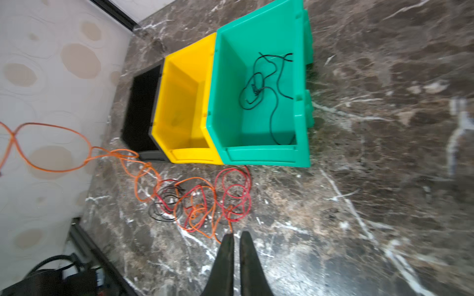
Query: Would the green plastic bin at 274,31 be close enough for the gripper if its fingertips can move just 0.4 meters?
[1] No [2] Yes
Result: [2] Yes
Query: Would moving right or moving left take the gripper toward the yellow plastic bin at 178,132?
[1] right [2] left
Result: [2] left
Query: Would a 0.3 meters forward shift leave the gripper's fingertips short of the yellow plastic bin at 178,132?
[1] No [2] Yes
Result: [1] No
